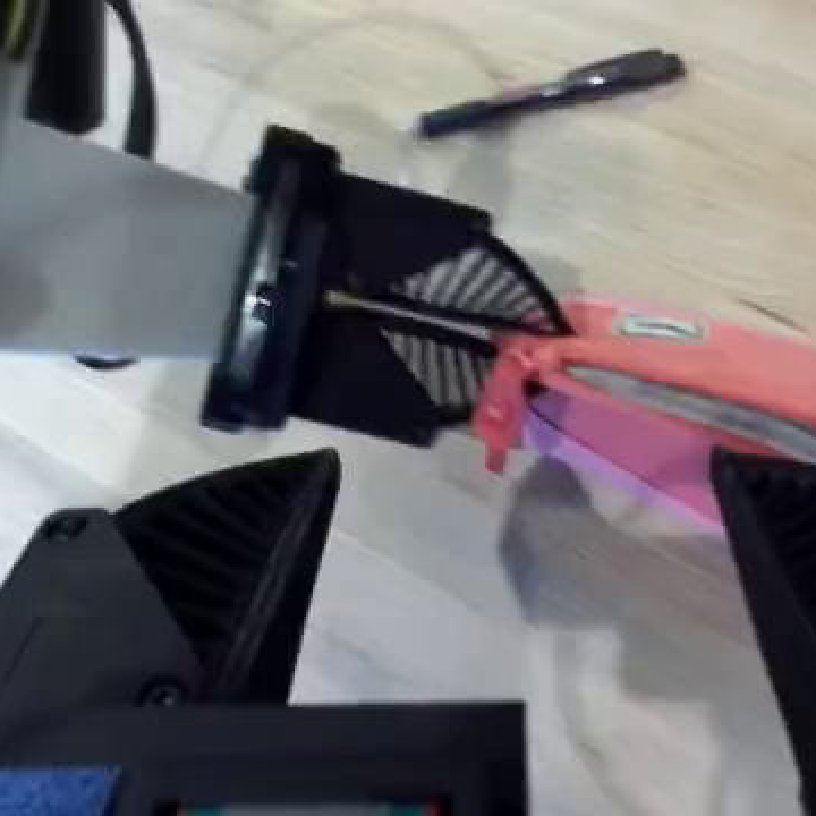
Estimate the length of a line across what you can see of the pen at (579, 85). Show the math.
Real span ≈ 12.8 cm
Edge pixels: (417, 126), (681, 60)
Span in pixels = √((681 - 417)² + (126 - 60)²) = 272 px
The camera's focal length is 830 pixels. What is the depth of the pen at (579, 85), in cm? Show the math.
Distance from the camera = focal length × real span / span in pixels = 830 × 12.8 / 272 = 39.1 cm
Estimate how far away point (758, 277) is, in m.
0.369
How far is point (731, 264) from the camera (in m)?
0.373
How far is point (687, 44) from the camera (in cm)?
38.6
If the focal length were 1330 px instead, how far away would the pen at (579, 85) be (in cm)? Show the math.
Distance from the camera = focal length × real span / span in pixels = 1330 × 12.8 / 272 = 62.6 cm
